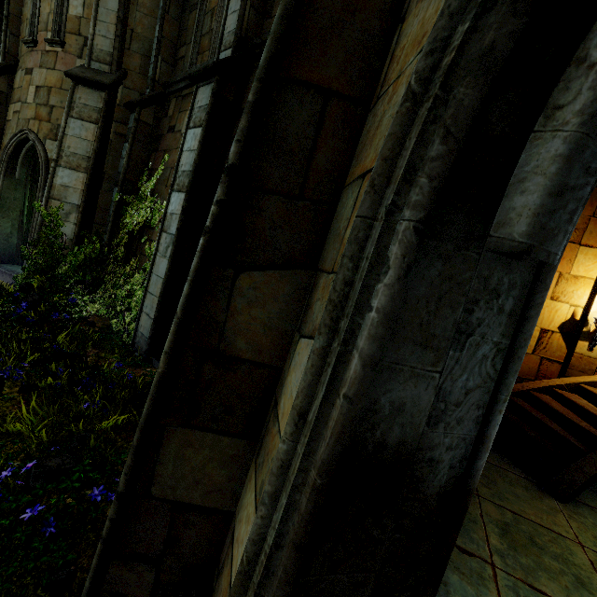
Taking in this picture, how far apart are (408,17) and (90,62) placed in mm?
9027

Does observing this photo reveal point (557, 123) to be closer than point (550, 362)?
Yes

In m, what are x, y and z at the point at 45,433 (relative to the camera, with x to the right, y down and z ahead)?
(-2.45, 1.30, 2.88)

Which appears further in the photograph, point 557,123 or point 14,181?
point 14,181

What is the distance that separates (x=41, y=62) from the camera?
771 centimetres

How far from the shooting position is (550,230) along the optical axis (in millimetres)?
799

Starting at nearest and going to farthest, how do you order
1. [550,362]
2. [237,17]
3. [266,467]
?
1. [266,467]
2. [237,17]
3. [550,362]

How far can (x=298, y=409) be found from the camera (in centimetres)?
104

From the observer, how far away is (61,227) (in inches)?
279

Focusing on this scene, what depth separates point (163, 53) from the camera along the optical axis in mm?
7434

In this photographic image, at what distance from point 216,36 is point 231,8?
4.59ft

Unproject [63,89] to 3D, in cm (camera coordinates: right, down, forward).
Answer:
(-595, -531, 757)

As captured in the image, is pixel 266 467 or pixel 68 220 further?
pixel 68 220

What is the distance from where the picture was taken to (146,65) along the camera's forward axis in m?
7.59

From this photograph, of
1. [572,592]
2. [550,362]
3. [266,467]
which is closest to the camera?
[266,467]

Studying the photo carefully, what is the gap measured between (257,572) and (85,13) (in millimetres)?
11369

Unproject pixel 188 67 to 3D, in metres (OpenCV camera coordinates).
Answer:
(-2.59, -5.45, 7.05)

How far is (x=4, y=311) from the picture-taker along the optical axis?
206 inches

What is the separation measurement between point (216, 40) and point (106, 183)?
4.30m

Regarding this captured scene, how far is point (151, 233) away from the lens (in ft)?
23.3

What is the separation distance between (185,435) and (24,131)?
10229mm

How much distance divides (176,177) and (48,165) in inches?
192

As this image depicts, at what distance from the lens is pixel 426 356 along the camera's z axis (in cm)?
93
